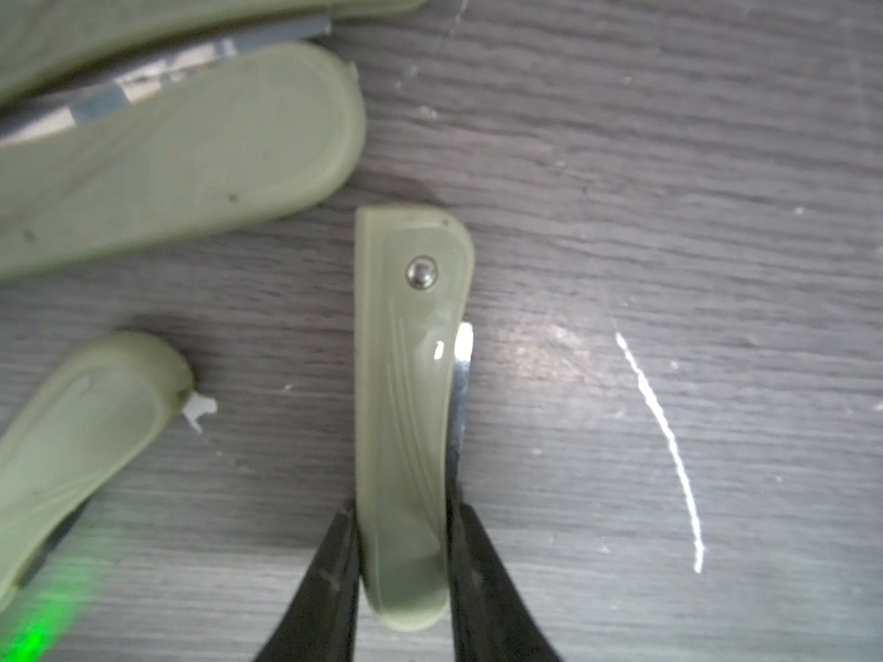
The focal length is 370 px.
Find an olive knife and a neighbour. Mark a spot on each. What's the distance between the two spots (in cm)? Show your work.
Olive knife: pixel (405, 373), depth ≈ 7.1 cm
Neighbour: pixel (42, 481), depth ≈ 7.6 cm
Difference in the image plane ≈ 7.8 cm
Depth difference = 7.6 - 7.1 = 0.5 cm
Total distance = √(difference in the image plane² + depth difference²) = √(7.8² + 0.5²) = 7.8 cm
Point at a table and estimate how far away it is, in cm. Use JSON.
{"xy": [661, 171], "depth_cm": 6.9}
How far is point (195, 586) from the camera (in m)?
0.10
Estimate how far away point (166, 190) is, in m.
0.06
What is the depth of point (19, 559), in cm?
8.2
